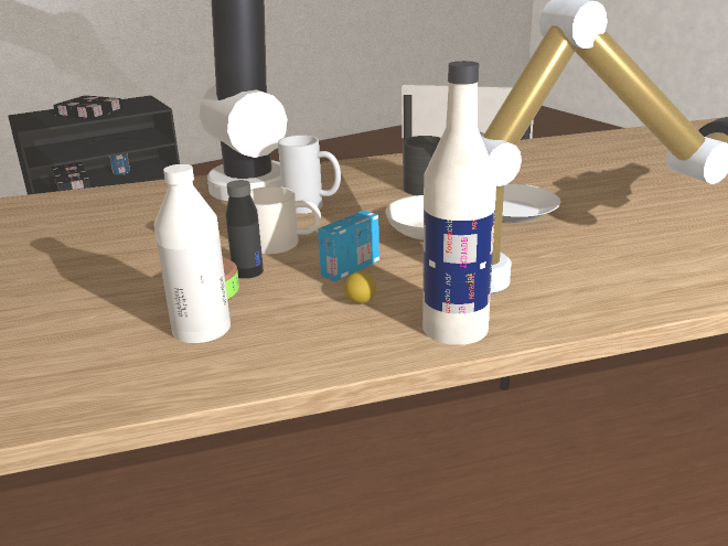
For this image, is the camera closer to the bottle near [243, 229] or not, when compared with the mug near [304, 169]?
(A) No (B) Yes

B

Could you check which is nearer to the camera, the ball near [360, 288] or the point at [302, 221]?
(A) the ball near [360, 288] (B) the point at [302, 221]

A

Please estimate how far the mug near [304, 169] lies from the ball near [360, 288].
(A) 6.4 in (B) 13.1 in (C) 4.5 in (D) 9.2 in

B

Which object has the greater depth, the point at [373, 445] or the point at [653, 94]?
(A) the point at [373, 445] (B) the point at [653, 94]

A

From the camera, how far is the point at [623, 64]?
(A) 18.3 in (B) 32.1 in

B

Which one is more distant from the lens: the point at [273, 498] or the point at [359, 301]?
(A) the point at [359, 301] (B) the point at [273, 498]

B

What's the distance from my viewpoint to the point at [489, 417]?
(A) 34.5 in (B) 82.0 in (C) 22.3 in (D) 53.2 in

B

